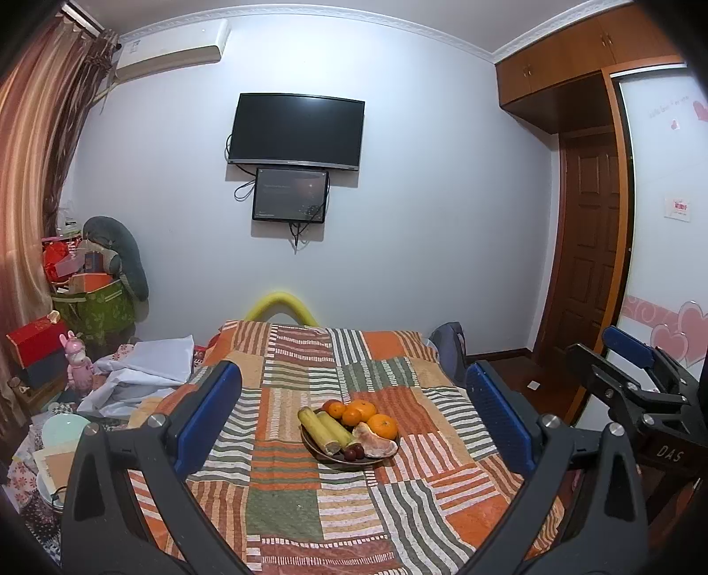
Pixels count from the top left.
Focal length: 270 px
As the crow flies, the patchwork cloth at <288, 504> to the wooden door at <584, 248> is two hundred twenty-nine centimetres.
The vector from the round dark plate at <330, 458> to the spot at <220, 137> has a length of one hundred sixty-one centimetres.
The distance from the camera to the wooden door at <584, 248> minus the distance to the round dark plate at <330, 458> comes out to one hundred twelve centimetres.
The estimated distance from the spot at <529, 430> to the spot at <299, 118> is one hundred fifty-eight centimetres.
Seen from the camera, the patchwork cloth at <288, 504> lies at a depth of thirty centimetres.
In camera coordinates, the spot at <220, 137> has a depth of one hundred twenty-six centimetres.
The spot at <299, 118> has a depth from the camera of one hundred twenty-seven centimetres.
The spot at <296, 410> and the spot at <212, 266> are one hundred eighteen centimetres apart.
